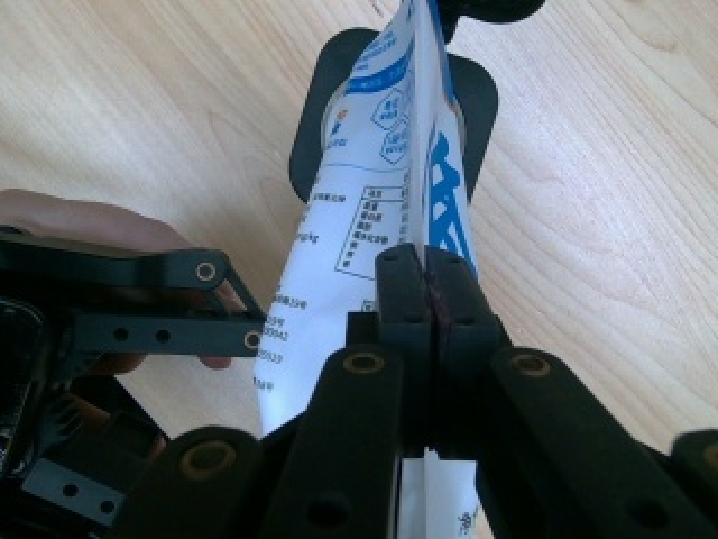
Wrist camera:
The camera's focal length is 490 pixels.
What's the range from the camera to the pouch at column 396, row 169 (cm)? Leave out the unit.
13.7
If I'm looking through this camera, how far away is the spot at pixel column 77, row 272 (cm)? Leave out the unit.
12.4
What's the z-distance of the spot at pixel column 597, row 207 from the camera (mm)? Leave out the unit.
271
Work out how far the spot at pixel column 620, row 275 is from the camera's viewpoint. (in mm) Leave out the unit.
274
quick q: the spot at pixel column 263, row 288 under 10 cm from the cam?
No
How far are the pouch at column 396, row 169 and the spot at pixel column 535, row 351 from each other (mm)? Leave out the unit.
77
